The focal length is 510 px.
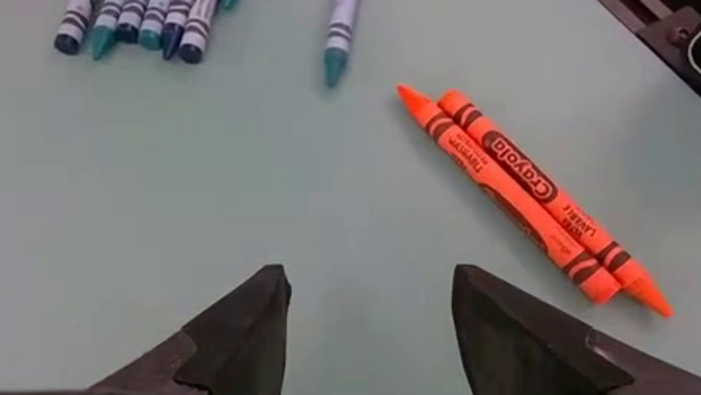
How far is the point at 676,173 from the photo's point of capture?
0.170 metres

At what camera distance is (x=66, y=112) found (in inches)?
7.16

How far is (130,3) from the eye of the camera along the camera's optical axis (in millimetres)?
198

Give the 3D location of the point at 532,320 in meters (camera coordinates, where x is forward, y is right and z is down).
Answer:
(0.079, 0.028, 0.019)

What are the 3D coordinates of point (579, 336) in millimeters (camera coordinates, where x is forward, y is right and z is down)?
(74, 32, 20)

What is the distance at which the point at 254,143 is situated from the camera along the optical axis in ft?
0.575

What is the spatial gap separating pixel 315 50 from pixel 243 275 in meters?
0.092

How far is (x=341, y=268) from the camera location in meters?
0.154

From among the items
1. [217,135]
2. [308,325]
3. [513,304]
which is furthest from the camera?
[217,135]

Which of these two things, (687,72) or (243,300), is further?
(687,72)

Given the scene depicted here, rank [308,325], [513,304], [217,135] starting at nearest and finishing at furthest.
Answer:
[513,304]
[308,325]
[217,135]

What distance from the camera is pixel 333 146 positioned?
0.175 meters

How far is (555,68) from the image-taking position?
191 mm

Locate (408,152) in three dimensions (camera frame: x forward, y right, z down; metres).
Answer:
(0.174, 0.019, -0.015)

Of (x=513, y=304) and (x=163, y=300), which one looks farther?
(x=163, y=300)

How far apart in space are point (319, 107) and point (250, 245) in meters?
0.057

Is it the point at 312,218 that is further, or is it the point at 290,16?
the point at 290,16

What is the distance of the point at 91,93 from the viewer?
0.610ft

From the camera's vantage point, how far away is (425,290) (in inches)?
5.96

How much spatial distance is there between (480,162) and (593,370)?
106mm

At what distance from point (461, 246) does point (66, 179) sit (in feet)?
0.438

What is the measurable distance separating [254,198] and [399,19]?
0.310ft

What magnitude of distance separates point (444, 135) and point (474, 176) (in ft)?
0.056
